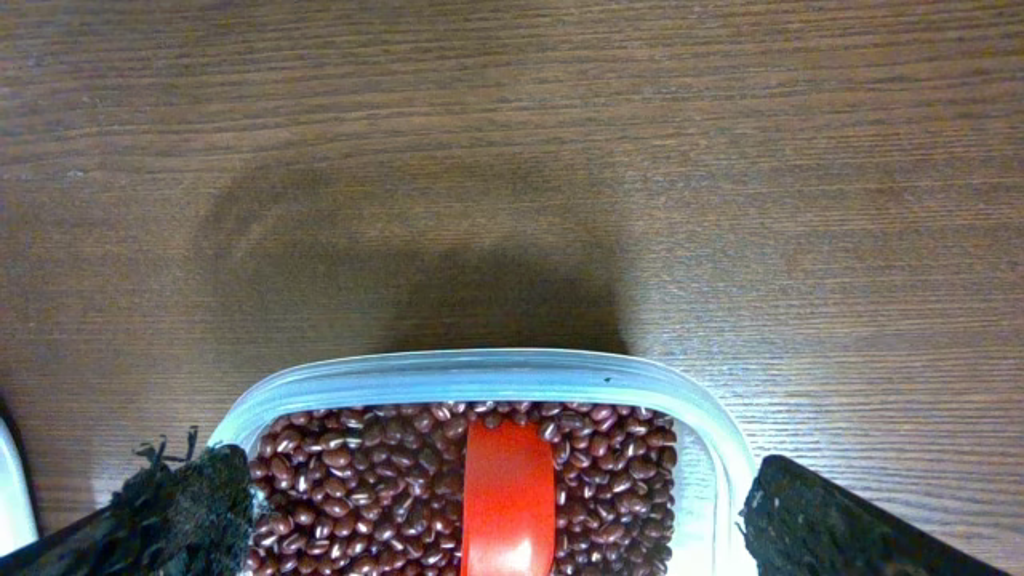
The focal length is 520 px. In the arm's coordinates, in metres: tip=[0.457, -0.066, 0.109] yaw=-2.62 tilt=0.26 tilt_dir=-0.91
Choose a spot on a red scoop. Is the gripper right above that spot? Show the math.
Red scoop: pixel (509, 466)
Spot straight below the gripper: (513, 390)
Gap right in the image ≈ -0.001 m
Gap up in the image ≈ -0.033 m
Image right, in the arm's axes = (cos(yaw), sin(yaw)) = (cos(-2.62), sin(-2.62)) = (-0.867, -0.498)
Image up, in the arm's axes = (-sin(yaw), cos(yaw)) = (0.498, -0.867)
Move = gap right × image right + gap up × image up = -0.001 × (-0.867, -0.498) + (-0.033) × (0.498, -0.867) = (-0.016, 0.029) m
New position = tip + move = (0.457, -0.066) + (-0.016, 0.029) = (0.441, -0.037) m
Distance to move = √((-0.016)² + 0.029²) = 0.033 m
Lined up (within 0.02 m)? 0.033 ≥ 0.02, so no
